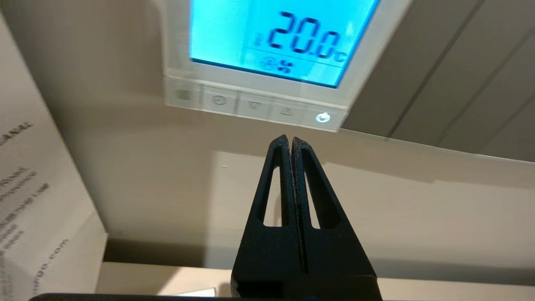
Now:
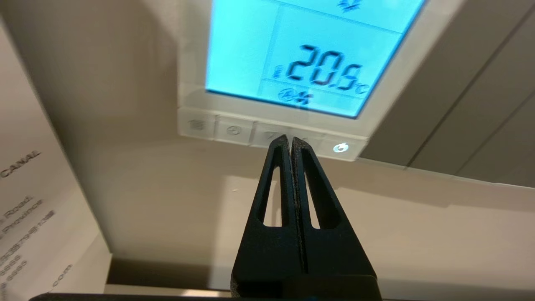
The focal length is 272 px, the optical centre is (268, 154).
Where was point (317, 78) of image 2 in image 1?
[296, 46]
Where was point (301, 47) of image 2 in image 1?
[280, 13]
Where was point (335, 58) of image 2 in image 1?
[312, 25]
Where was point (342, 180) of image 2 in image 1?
[329, 155]
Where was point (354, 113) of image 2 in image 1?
[334, 82]
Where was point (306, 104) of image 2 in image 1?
[287, 73]
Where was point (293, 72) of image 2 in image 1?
[273, 40]
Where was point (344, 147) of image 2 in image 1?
[326, 117]
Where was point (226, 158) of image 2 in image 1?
[215, 132]
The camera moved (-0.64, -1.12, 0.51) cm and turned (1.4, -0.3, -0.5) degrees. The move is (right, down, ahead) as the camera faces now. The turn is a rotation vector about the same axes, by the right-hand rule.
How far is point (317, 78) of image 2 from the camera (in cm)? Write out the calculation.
Same point in image 1: (296, 46)
Lens distortion: small
With the camera's turn undone = (296, 46) rotated by (-1.4, 0.3, 0.5) degrees = (298, 54)
Disparity in y = 54 - 78 = -24 px
Pixels from centre = 54 - 154 = -100 px
Depth = (focal length · move down - pixels from centre · move ahead) / disparity = (272 · (-1.12) - (-100) · 0.51) / (-24) = (-304.64 - (-51)) / (-24) = -253.64 / (-24) = 10.6 cm
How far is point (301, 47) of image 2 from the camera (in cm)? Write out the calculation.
Same point in image 1: (280, 13)
Lens distortion: small
With the camera's turn undone = (280, 13) rotated by (-1.4, 0.3, 0.5) degrees = (282, 21)
Disparity in y = 21 - 47 = -26 px
Pixels from centre = 21 - 154 = -133 px
Depth = (focal length · move down - pixels from centre · move ahead) / disparity = (272 · (-1.12) - (-133) · 0.51) / (-26) = (-304.64 - (-67.83)) / (-26) = -236.81 / (-26) = 9.1 cm
